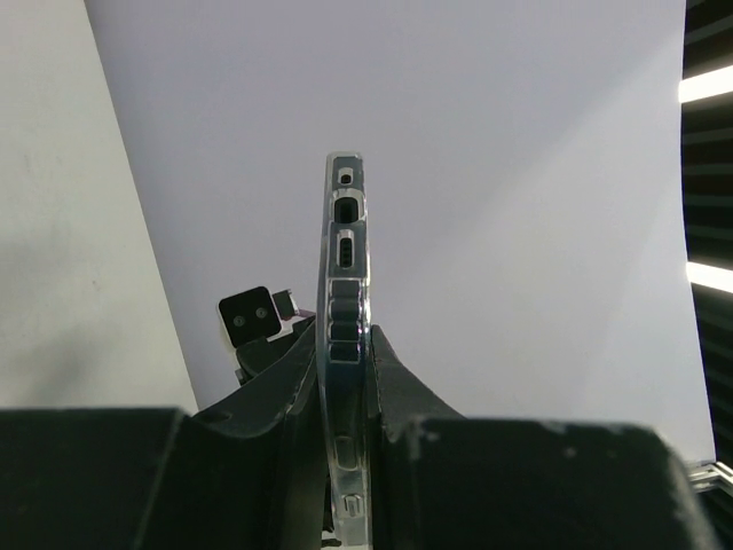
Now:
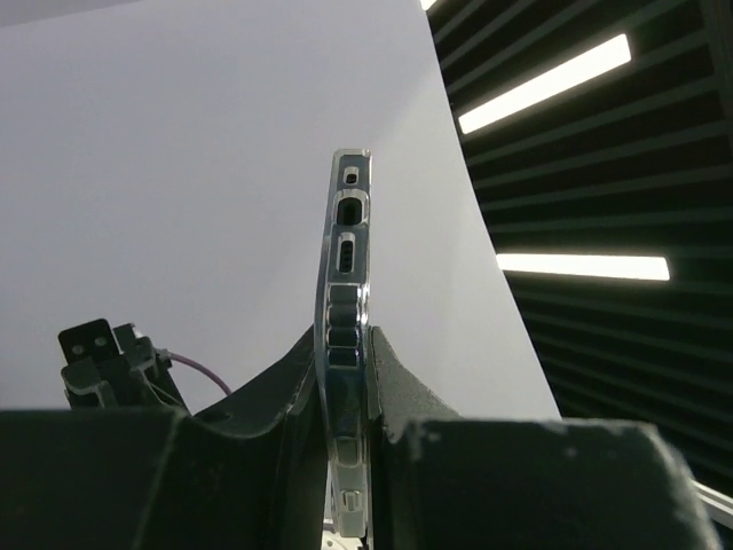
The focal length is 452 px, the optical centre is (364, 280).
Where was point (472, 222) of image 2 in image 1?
[671, 220]
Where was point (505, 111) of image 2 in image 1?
[709, 92]
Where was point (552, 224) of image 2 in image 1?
[729, 233]
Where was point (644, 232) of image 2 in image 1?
out of view
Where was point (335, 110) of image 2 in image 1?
[552, 70]
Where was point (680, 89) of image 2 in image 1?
out of view
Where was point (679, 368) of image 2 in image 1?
out of view
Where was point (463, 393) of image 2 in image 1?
[609, 399]
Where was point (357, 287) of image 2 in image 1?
moved
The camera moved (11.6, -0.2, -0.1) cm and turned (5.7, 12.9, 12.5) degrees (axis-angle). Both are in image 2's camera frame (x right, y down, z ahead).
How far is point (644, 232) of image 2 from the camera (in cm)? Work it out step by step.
Match in image 1: out of view, so can't triangulate
Depth by eye ≈ 199.6 cm
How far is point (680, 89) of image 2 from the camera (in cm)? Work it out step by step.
Match in image 1: out of view, so can't triangulate
Depth by eye ≈ 161.8 cm
